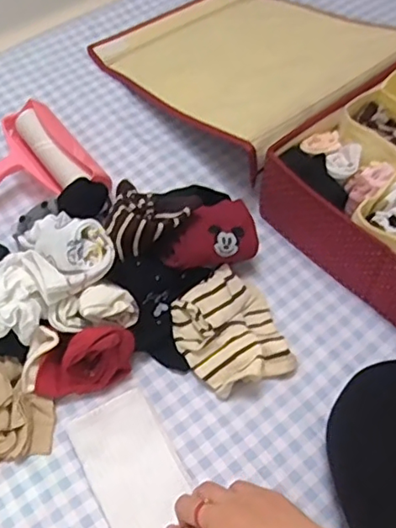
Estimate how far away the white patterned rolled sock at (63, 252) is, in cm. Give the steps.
Edges: (30, 269), (104, 228)
Actual size ≈ 8.4 cm
Size in the image = sqrt((104 - 30)^2 + (269 - 228)^2) = 85 px
Focal length ≈ 570 px
Distance from the camera = focal length * actual size / size in the image = 570 * 8.4 / 85 = 56.3 cm
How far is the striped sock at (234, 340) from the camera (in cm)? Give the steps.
Edges: (220, 266), (277, 378)
Actual size ≈ 12.5 cm
Size in the image = sqrt((277 - 220)^2 + (378 - 266)^2) = 126 px
Distance from the camera = focal length * actual size / size in the image = 570 * 12.5 / 126 = 56.5 cm
